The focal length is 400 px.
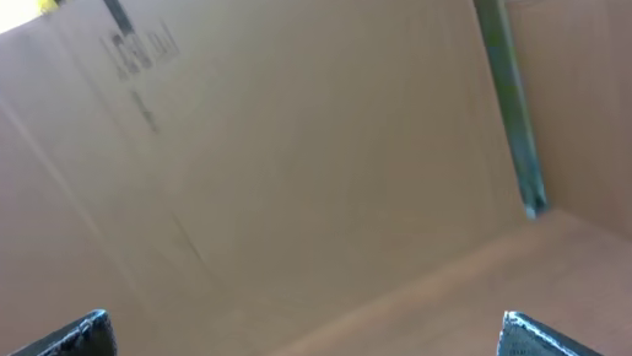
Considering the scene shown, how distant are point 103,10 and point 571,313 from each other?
0.871 meters

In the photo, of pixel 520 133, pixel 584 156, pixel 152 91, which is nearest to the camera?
pixel 152 91

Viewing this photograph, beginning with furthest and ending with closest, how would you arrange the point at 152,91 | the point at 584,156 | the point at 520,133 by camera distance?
the point at 520,133 > the point at 584,156 > the point at 152,91

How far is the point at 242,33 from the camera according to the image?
65.3cm

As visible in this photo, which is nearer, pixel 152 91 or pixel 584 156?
pixel 152 91

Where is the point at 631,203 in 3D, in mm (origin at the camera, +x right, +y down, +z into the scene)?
(525, 42, 671)

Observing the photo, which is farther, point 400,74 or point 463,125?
point 463,125

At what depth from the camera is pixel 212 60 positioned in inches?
25.83

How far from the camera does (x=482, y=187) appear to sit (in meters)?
0.842

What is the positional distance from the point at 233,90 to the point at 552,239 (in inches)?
26.60

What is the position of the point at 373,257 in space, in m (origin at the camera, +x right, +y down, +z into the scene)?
(0.121, 0.167, 0.841)

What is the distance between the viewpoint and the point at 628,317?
59.2cm

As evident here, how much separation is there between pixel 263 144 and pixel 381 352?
1.432ft

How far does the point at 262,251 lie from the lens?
784 mm

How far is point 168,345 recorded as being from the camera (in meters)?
0.808

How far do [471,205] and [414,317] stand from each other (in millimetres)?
267

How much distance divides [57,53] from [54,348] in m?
0.680

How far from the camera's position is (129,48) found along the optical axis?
62.5cm

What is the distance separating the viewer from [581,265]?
27.92 inches

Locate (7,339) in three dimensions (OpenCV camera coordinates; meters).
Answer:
(-0.596, 0.312, 0.737)

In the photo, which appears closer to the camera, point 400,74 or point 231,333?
point 400,74

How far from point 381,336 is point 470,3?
632mm

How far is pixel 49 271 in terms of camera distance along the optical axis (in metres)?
0.712
